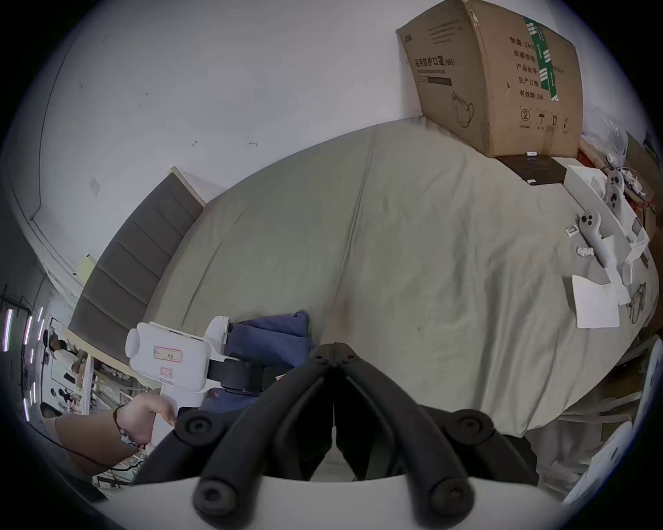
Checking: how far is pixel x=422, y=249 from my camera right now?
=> 0.310 metres
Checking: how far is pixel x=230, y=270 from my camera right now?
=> 0.494 metres
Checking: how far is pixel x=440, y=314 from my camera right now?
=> 0.238 metres
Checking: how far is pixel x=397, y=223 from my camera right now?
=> 0.364 metres
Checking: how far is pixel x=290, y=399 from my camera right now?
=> 0.060 metres
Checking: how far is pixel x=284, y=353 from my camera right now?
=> 0.270 metres
